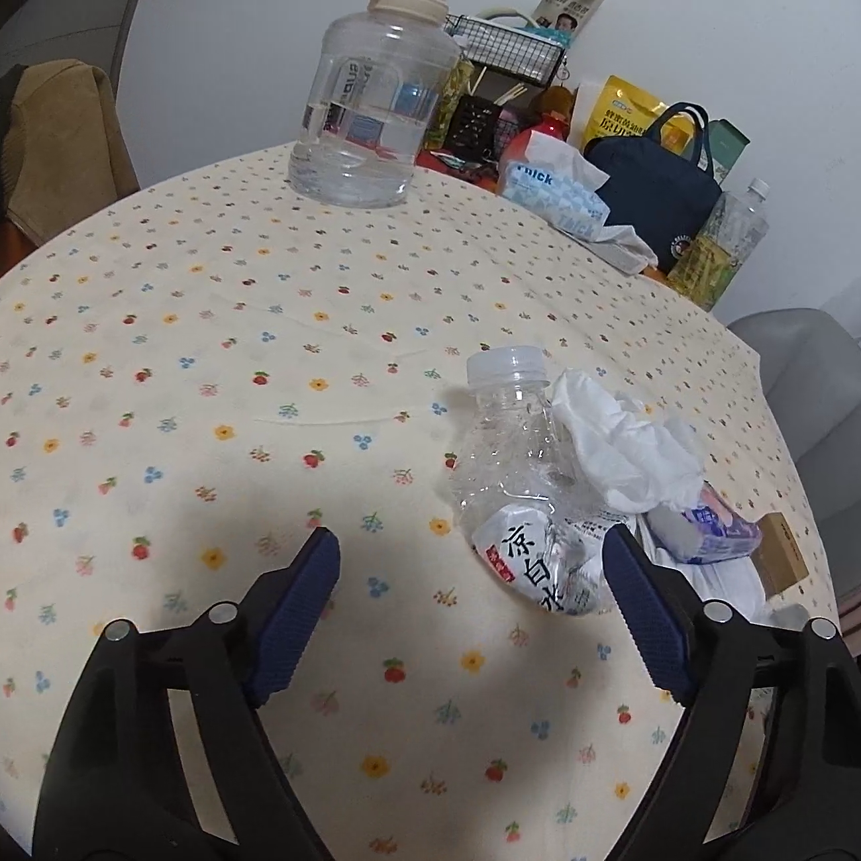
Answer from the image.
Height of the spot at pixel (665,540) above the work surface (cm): 2.4
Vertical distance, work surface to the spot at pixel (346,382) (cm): 0.0
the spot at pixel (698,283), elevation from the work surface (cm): 3.1
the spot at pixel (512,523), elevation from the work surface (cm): 2.2
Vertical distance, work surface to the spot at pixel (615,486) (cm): 4.2
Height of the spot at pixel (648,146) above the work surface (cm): 16.7
